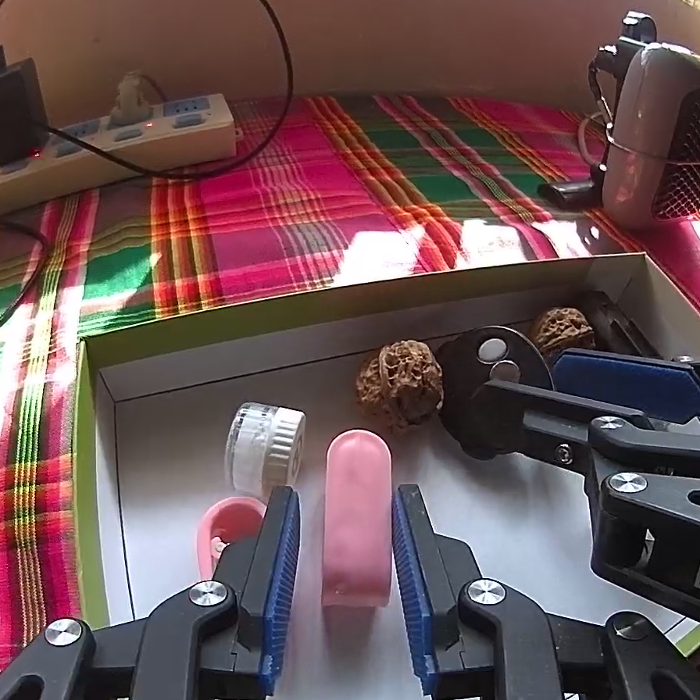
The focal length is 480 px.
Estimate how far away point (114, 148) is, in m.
0.254
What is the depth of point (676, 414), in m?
0.124
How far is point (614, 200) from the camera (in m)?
0.261
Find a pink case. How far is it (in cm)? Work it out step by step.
Location: (358, 458)
Edge pixels: (355, 607), (361, 429)
Apparent size = sqrt((361 - 355)^2 + (607 - 429)^2) = 178 px
Physical size: about 4.8 cm
Distance from the camera = focal length * physical size / apparent size = 480 * 4.8 / 178 = 12.9 cm
